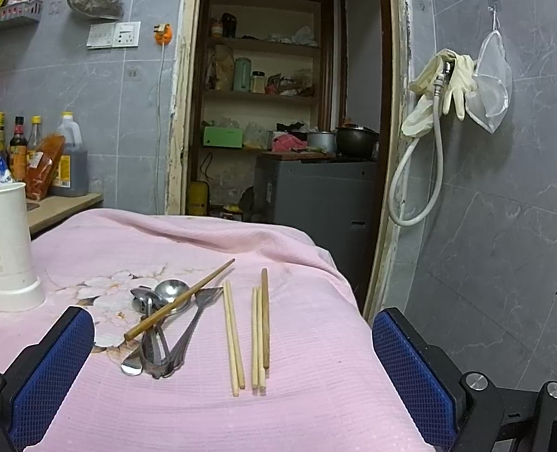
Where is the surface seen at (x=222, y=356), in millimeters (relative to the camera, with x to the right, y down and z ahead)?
(-45, 113, 269)

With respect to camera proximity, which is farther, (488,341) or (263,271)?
(488,341)

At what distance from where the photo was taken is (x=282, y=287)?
414mm

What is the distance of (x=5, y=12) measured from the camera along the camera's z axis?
24.07 inches

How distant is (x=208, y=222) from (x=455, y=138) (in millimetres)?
774

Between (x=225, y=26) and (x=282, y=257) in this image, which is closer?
(x=282, y=257)

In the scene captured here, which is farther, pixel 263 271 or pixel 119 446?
pixel 263 271

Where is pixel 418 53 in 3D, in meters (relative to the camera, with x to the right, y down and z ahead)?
(0.498, -0.570, 0.949)

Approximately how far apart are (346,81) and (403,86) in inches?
41.79

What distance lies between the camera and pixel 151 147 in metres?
0.92

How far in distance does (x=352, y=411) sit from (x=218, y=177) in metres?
2.09

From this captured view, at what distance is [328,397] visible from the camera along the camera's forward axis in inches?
8.85

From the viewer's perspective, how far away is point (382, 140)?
112.0 centimetres

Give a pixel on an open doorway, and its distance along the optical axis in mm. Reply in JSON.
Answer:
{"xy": [288, 68], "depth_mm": 2170}

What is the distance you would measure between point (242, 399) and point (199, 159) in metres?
2.09

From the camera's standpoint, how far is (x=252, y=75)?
2121mm

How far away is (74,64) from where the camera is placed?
803 millimetres

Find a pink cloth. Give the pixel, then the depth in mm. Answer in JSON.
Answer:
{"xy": [212, 446], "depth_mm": 169}

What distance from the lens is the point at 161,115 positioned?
89.8cm
